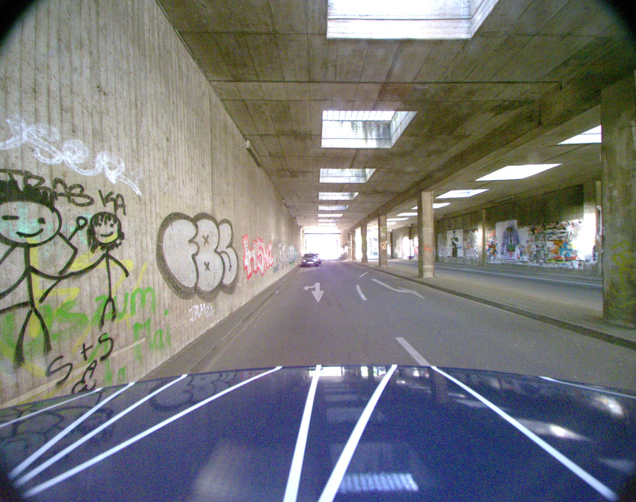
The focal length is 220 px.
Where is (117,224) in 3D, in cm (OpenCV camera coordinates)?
(-217, -31, 240)

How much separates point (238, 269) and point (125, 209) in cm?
364

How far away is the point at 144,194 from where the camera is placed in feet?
9.15

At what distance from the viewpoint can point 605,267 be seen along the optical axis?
383 centimetres

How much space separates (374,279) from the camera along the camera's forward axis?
1231 cm

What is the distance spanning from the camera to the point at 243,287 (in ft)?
20.9

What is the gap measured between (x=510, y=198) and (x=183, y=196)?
19146 mm

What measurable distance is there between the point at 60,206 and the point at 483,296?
349 inches

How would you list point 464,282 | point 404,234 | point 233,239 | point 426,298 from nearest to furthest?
point 233,239 → point 426,298 → point 464,282 → point 404,234

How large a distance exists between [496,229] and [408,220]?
389 inches

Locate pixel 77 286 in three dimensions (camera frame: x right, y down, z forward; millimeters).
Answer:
(-2144, 290, 1983)

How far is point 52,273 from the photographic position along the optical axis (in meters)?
1.76

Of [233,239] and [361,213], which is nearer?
[233,239]

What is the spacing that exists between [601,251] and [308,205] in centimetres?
1373

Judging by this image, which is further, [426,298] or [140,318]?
[426,298]

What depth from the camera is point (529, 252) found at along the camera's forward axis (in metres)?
14.1

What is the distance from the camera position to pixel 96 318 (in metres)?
2.18

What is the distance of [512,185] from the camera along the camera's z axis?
39.1 feet

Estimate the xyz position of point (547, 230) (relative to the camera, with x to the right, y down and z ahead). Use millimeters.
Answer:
(13240, -1314, 12964)

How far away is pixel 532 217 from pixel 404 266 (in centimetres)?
922

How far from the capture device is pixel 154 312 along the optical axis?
2.91 meters

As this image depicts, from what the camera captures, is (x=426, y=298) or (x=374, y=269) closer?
(x=426, y=298)

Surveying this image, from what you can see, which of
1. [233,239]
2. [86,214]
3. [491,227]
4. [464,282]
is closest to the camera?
[86,214]
